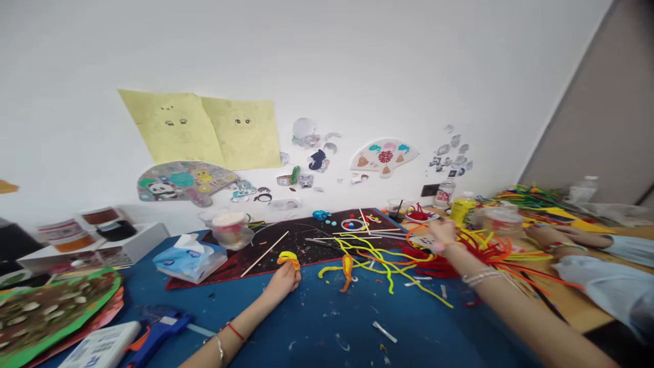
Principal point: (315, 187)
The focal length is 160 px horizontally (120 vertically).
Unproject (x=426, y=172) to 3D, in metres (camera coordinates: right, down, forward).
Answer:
(0.559, -0.100, 0.810)

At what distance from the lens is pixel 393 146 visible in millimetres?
699

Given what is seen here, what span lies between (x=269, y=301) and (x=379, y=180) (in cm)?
68.4

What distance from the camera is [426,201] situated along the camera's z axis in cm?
88.3

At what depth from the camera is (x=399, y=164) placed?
0.748m

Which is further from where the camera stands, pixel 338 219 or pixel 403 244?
pixel 338 219

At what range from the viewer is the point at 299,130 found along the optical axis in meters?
0.581

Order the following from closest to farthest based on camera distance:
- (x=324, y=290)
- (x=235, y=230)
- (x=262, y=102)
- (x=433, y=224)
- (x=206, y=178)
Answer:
(x=324, y=290)
(x=433, y=224)
(x=235, y=230)
(x=262, y=102)
(x=206, y=178)

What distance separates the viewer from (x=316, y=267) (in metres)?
0.432

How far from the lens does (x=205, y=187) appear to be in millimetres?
604

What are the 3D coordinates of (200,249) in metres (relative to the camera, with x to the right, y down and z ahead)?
(-0.283, 0.202, 0.401)

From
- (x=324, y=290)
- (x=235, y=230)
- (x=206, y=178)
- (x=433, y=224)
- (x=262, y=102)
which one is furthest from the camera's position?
(x=206, y=178)

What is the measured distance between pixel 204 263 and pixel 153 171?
446 mm

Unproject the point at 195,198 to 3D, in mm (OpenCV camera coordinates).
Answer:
(-455, 54, 618)

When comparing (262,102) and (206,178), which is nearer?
(262,102)

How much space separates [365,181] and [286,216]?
41.1cm

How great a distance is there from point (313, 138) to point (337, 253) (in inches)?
20.80

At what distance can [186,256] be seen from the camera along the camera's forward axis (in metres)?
0.409

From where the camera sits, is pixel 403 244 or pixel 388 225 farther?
pixel 388 225

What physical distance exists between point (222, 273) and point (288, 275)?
20.5 cm

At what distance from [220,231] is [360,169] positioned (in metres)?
0.599

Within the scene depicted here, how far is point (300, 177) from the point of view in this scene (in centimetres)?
66.1

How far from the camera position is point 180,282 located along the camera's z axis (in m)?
0.399
